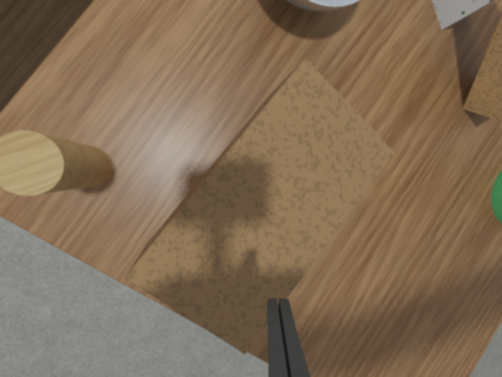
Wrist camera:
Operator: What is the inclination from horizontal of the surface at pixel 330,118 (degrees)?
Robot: 0°
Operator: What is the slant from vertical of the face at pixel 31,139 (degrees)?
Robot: 90°
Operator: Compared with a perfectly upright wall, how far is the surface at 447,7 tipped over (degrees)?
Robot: 0°
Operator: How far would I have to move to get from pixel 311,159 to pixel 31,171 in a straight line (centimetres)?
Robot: 17.1 cm
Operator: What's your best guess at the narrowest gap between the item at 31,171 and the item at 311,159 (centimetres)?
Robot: 6.3 cm
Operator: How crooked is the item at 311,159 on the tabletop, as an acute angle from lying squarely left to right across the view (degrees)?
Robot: 50°
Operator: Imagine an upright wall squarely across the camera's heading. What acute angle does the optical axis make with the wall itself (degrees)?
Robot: 14°
